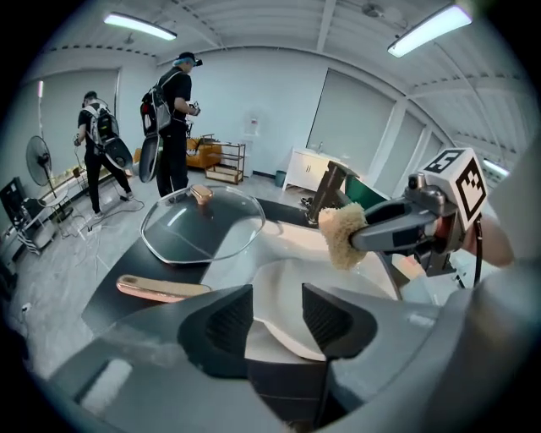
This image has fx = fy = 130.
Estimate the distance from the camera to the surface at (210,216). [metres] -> about 0.30 m
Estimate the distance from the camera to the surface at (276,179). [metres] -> about 2.30 m
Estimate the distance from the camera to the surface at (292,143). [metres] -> about 2.17 m
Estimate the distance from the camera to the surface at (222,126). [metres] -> about 2.06 m
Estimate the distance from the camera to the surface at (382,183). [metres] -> about 2.19 m
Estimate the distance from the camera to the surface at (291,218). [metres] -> about 0.37 m
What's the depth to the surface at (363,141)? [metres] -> about 1.94 m
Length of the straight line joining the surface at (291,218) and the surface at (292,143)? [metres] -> about 2.31 m
